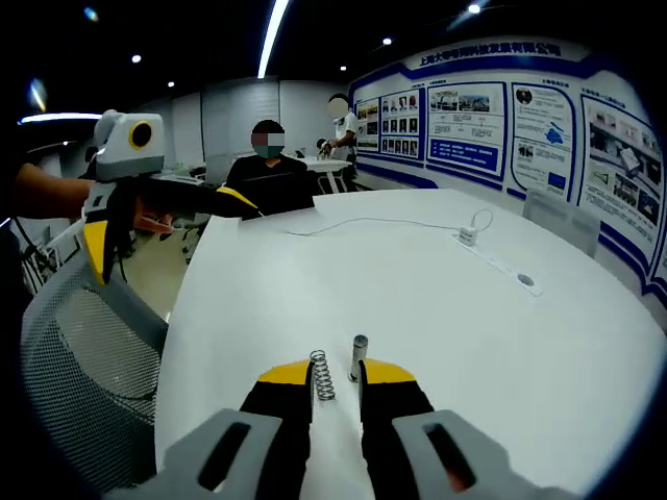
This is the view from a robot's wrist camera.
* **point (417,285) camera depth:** 0.3 metres
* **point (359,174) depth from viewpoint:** 4.4 metres
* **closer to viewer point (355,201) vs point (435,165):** point (355,201)
